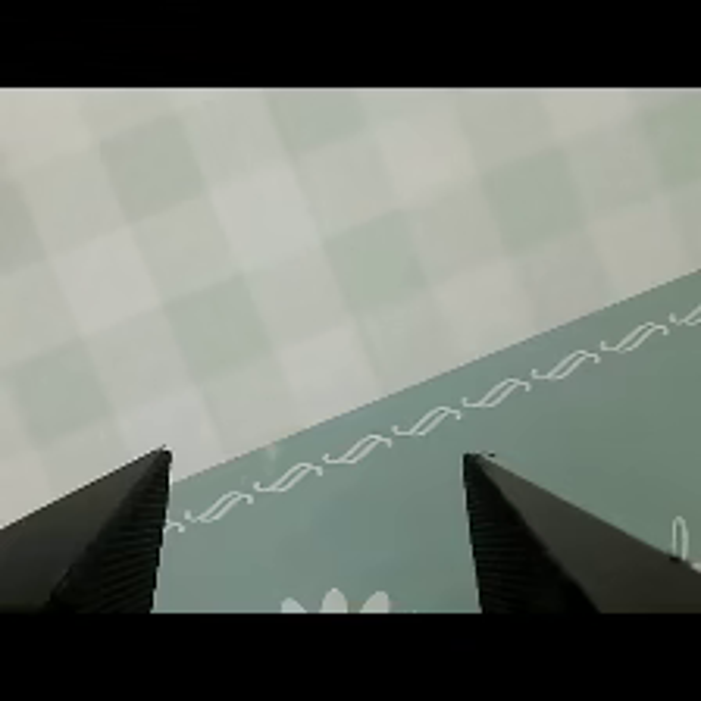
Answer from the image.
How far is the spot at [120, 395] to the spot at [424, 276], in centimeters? Around 14.9 centimeters
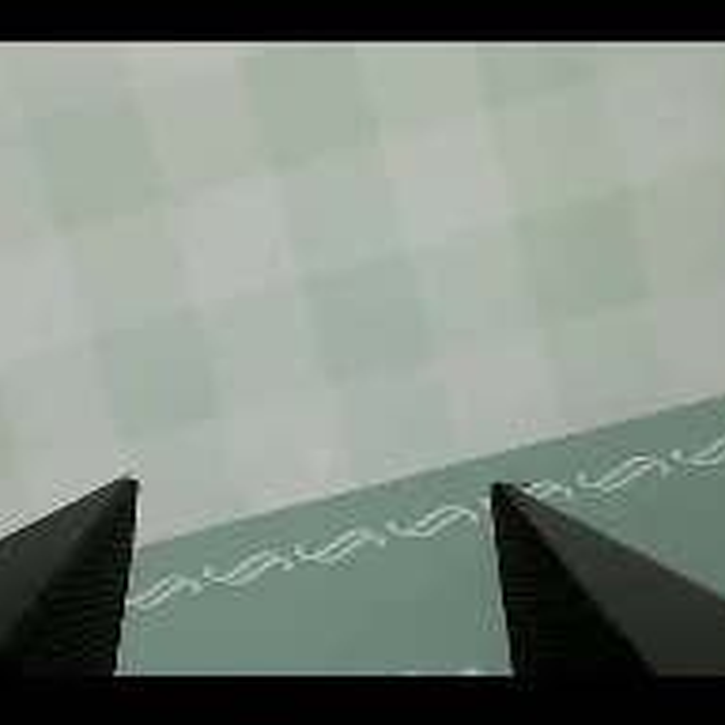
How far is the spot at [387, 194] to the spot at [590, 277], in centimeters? Around 7.7 centimeters
